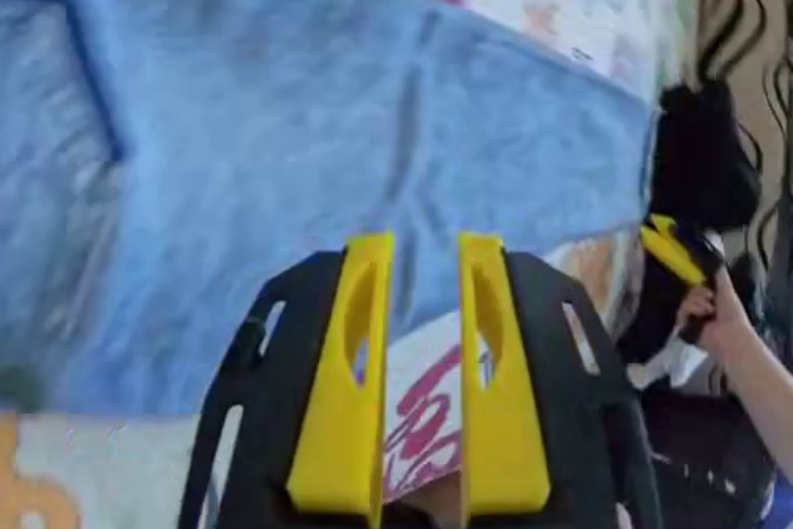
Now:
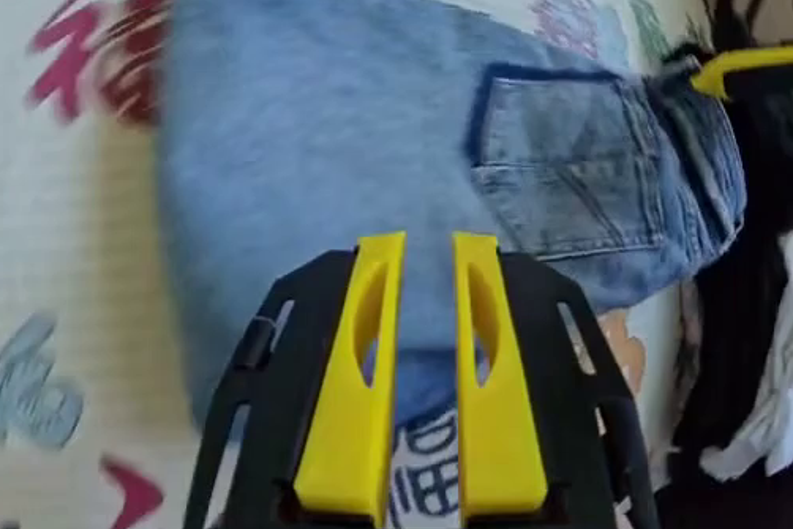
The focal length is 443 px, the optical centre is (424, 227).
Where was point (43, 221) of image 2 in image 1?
[358, 186]
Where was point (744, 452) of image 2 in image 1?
[655, 375]
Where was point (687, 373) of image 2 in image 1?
[626, 315]
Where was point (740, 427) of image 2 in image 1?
[655, 357]
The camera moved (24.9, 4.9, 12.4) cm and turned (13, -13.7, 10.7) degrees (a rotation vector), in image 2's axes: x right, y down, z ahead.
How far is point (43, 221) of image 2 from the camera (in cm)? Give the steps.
Same point in image 1: (358, 186)
Lens distortion: too large to triangulate
Depth by eye ≈ 19.7 cm
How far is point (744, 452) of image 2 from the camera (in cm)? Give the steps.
Same point in image 1: (655, 375)
Lens distortion: too large to triangulate
Depth by eye ≈ 40.3 cm
